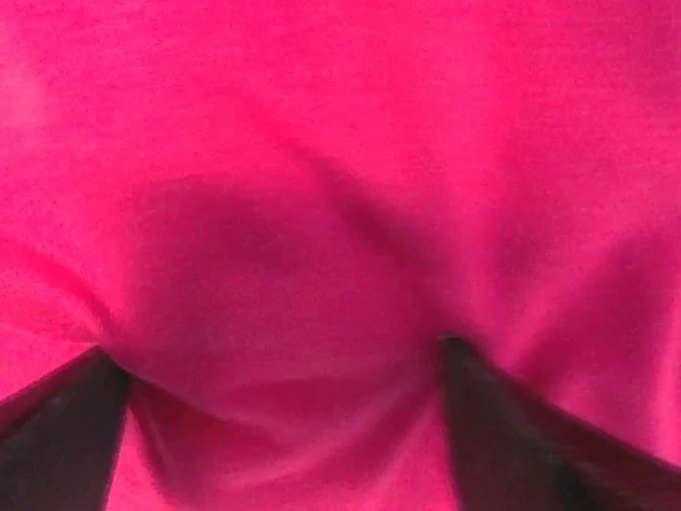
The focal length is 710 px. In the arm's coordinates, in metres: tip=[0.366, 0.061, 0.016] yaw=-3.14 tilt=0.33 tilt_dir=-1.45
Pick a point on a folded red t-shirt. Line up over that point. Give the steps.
Folded red t-shirt: at (293, 76)
Going straight down, the gripper lands at: (282, 357)
Error right in the picture ~ 0.003 m
Error up in the picture ~ 0.058 m
Picture right, in the arm's axes = (cos(yaw), sin(yaw)) = (cos(-3.14), sin(-3.14)) = (-1.000, -0.002)
Picture up, in the arm's axes = (-sin(yaw), cos(yaw)) = (0.002, -1.000)
Move = error right * picture right + error up * picture up = 0.003 * (-1.000, -0.002) + 0.058 * (0.002, -1.000) = (-0.003, -0.058) m
New position = tip + move = (0.366, 0.061) + (-0.003, -0.058) = (0.363, 0.003) m
Distance to move = sqrt((-0.003)**2 + (-0.058)**2) = 0.058 m
Lined up before moving (within 0.02 m)? 0.058 >= 0.02, so no
